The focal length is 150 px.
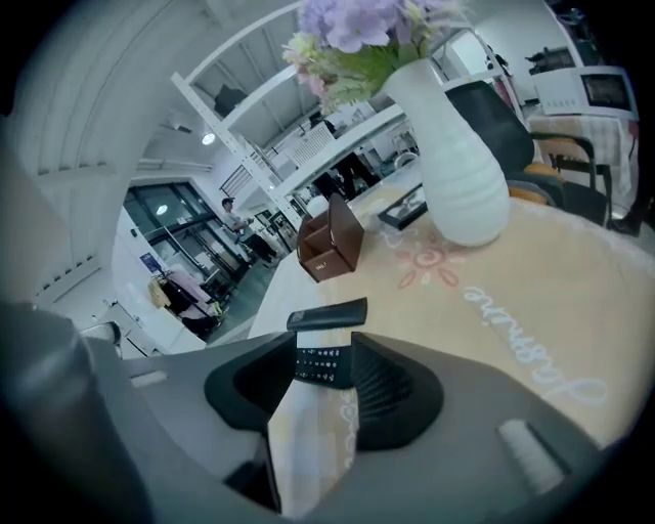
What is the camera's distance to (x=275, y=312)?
0.37 metres

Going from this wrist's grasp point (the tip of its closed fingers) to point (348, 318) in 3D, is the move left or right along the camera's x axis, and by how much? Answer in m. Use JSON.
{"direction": "right", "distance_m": 0.039}

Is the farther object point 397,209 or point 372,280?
point 397,209

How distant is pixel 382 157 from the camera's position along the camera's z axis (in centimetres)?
348.1

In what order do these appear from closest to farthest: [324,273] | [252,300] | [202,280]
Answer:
[324,273]
[252,300]
[202,280]

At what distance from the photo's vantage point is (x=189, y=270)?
126.87 inches

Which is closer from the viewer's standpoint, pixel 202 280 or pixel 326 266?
pixel 326 266

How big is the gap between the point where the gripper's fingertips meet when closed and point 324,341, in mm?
120

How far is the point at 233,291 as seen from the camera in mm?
3820

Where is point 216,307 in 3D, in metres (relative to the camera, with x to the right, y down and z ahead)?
(-2.356, 1.109, 2.908)

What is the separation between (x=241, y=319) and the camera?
2004 millimetres

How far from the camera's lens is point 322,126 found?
0.84m

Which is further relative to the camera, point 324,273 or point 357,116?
point 357,116

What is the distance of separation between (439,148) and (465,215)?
77mm

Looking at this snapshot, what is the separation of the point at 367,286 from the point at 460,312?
0.445 ft

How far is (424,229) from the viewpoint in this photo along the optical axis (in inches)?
9.47

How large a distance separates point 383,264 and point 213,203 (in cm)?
658.8

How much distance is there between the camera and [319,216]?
0.35 m

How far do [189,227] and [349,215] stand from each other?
546.9 centimetres

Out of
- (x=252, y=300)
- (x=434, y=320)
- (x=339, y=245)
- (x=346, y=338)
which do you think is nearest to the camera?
(x=434, y=320)

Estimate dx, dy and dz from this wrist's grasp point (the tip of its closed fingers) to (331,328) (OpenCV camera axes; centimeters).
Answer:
(1.7, 5.1, 10.7)

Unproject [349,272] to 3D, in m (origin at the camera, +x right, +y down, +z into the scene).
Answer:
(0.049, 0.031, 0.298)

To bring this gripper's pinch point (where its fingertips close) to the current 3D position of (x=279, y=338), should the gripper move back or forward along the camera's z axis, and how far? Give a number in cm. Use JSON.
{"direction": "back", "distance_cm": 2.5}

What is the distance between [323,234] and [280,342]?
258mm

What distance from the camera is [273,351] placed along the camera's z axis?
0.07 m

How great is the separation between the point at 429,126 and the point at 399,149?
3.98 m

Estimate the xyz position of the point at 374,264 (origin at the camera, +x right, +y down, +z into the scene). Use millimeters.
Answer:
(88, 14, 267)
